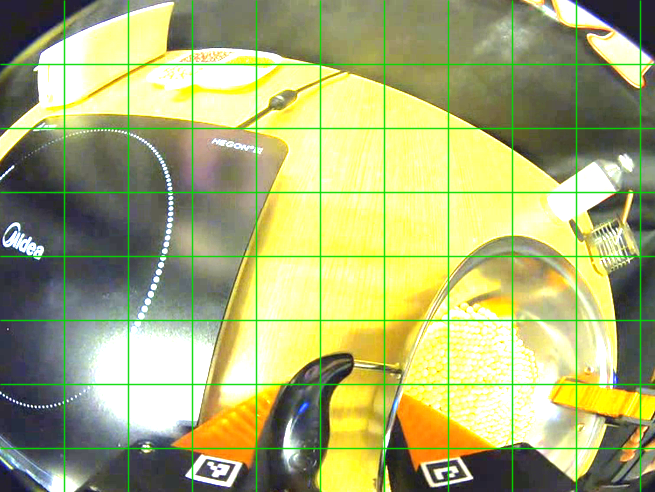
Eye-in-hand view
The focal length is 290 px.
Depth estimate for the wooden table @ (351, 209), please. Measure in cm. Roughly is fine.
It's about 22 centimetres away.
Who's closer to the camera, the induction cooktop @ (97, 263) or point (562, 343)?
Pretty sure it's the induction cooktop @ (97, 263).
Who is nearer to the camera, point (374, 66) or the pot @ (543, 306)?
The pot @ (543, 306), by the look of it.
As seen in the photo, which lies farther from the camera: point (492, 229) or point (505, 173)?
Point (505, 173) is further away.
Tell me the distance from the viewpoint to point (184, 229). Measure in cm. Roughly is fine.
Roughly 12 centimetres.
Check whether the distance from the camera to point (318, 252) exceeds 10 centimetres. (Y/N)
Y
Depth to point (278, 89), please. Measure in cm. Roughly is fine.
Maybe 28 centimetres.
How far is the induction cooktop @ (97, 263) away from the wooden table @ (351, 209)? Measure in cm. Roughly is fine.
Best guess: 18 centimetres.
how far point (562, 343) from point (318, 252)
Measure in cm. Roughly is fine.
Just about 24 centimetres.
